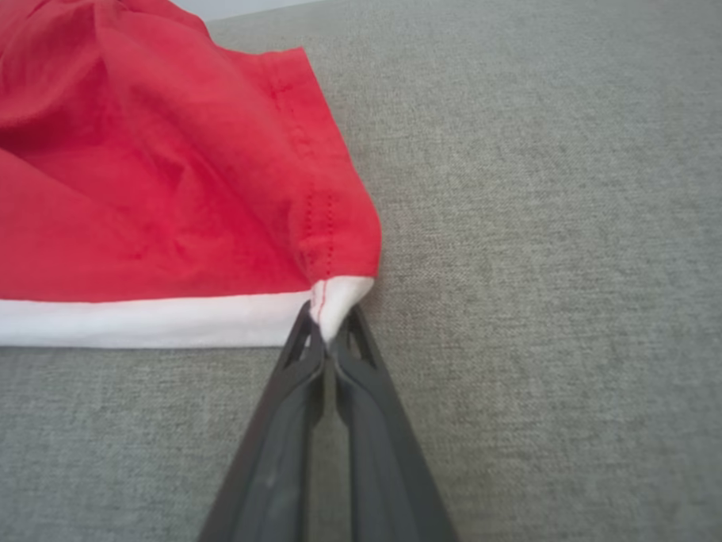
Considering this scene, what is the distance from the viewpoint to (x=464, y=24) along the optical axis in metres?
0.21

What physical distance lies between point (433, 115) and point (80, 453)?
0.16 meters

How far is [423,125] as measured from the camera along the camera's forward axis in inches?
5.95

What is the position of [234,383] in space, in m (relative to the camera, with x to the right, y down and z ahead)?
(-0.033, 0.029, 0.098)

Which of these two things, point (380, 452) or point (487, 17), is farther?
point (487, 17)

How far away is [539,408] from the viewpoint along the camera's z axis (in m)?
0.09

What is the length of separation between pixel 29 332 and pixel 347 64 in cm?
16.9

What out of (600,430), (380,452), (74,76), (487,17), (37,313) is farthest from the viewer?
(487,17)

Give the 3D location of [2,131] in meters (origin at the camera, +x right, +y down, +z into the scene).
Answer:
(-0.147, -0.058, 0.154)

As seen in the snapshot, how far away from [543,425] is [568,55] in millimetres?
164

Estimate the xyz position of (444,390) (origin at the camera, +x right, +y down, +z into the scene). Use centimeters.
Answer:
(2.0, 2.8, 9.1)

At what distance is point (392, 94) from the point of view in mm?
168

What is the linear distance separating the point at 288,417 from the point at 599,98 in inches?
6.35

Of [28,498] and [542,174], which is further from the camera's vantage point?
[542,174]

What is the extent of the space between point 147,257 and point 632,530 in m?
0.14

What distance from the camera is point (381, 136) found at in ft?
0.49

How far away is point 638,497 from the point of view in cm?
7.6

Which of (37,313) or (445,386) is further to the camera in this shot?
(37,313)

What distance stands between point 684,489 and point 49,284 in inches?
6.98

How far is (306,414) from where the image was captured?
0.232 feet

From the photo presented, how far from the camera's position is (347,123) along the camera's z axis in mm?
158

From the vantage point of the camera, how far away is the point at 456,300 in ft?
0.34

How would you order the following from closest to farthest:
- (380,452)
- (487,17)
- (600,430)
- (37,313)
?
(380,452) → (600,430) → (37,313) → (487,17)
